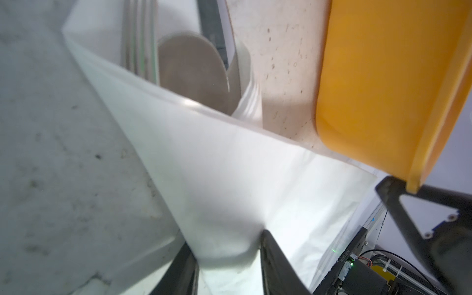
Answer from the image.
- the yellow tub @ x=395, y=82 left-right relation to gripper: right
- end effector advance needed to reach the yellow tub: 30 mm
